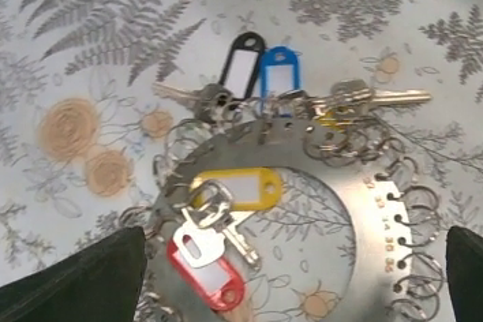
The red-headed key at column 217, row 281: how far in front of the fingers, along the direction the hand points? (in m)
~0.053 metres

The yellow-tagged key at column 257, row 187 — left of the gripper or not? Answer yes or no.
Yes

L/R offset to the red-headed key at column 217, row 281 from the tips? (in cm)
4.0 centimetres left

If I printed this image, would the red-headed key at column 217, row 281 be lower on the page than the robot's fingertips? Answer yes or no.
Yes

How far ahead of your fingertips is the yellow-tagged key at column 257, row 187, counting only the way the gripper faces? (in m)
~0.097 metres

